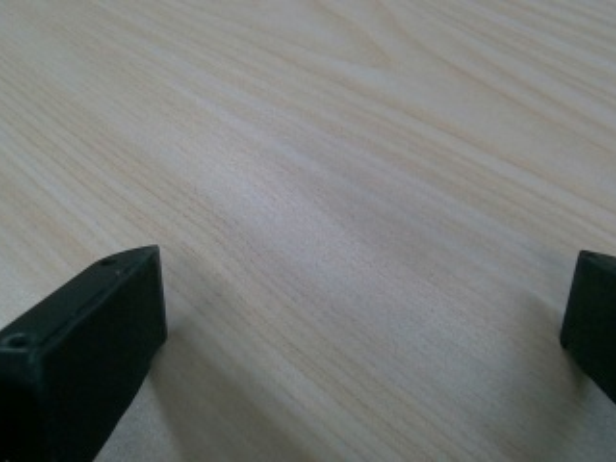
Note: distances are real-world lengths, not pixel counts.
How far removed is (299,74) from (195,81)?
0.03m

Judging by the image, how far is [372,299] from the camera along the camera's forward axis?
102 millimetres

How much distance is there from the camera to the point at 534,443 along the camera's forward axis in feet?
0.28

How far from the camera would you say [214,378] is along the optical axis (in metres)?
0.10

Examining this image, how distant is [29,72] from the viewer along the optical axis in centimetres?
14.1

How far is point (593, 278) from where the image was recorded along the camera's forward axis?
7.4 centimetres

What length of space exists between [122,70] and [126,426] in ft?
0.36

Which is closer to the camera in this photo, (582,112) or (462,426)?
(462,426)

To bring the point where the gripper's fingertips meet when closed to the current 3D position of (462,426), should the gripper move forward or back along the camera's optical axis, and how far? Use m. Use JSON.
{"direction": "back", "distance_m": 0.024}

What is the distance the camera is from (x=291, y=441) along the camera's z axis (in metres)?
0.09

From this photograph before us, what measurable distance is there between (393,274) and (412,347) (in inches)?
0.72

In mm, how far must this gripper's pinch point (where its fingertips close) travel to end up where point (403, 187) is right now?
24

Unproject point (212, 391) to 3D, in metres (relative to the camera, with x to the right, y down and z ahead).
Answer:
(-0.021, 0.036, 0.093)

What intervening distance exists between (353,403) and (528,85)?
11.3 cm

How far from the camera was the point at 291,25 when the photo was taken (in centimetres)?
14.8

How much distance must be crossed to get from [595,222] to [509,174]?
26 millimetres

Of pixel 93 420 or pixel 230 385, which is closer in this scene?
pixel 93 420

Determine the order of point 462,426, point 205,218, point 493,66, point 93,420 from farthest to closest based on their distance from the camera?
point 493,66 > point 205,218 > point 462,426 > point 93,420

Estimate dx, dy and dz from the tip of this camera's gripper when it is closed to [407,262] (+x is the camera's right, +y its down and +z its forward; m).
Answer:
(0.013, 0.002, -0.006)

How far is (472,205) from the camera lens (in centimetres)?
11.3

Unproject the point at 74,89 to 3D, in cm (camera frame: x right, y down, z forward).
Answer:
(-7.5, -4.6, 13.6)

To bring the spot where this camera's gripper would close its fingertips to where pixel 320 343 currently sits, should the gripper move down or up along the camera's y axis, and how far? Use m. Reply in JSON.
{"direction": "down", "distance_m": 0.020}

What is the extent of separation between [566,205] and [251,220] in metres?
0.09

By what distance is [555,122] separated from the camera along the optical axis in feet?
0.41

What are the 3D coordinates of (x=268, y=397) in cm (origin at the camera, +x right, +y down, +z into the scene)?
(-0.9, 3.7, 9.2)

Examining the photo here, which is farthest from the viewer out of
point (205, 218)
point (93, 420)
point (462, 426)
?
point (205, 218)

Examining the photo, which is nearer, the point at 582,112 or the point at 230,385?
the point at 230,385
